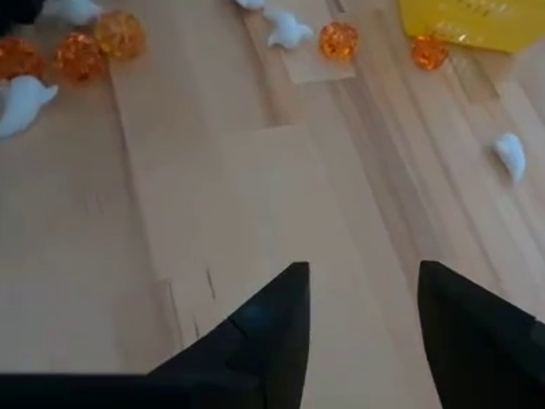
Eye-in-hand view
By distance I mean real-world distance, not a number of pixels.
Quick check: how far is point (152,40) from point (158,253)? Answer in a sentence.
From point (152,40) to point (158,253) it is 12.0 centimeters.

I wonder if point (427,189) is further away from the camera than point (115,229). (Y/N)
Y

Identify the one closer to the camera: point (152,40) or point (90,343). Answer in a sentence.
The nearer to the camera, of point (152,40) and point (90,343), is point (90,343).

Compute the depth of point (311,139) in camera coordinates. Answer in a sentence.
The z-distance from the camera to point (311,139) is 24.4 centimeters.

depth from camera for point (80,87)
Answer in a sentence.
Point (80,87) is at a depth of 23.1 centimeters.

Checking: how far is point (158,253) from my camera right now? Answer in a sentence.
Point (158,253) sits 20.4 centimeters from the camera.

